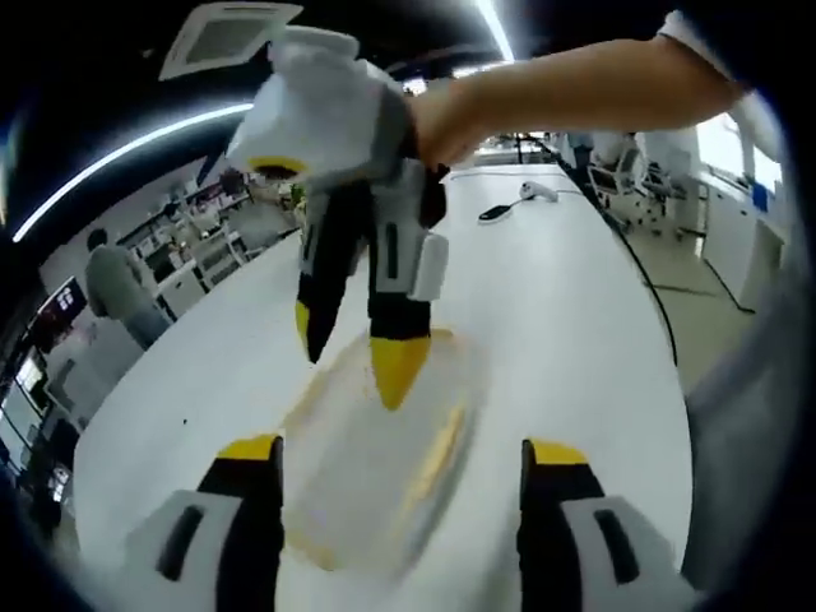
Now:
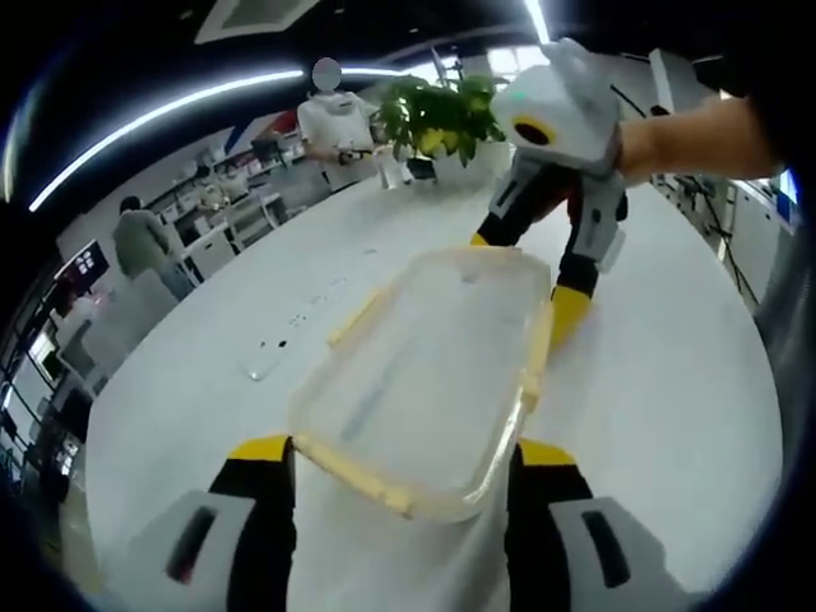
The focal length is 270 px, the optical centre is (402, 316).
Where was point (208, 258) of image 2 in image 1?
[179, 296]
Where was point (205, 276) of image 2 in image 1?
[178, 314]
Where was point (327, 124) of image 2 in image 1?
hidden
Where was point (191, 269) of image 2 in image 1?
[164, 307]
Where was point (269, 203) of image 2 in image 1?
[234, 240]
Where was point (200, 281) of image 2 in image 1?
[173, 319]
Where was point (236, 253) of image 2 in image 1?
[206, 291]
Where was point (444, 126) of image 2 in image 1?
hidden
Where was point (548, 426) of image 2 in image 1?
[303, 530]
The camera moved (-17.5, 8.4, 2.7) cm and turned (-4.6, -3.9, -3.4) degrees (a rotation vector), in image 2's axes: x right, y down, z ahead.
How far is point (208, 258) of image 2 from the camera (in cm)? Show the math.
In image 1: (179, 296)
Lens distortion: too large to triangulate
Depth ≈ 206.5 cm
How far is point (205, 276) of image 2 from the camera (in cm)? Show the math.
In image 1: (178, 314)
Lens distortion: too large to triangulate
Depth ≈ 207.2 cm
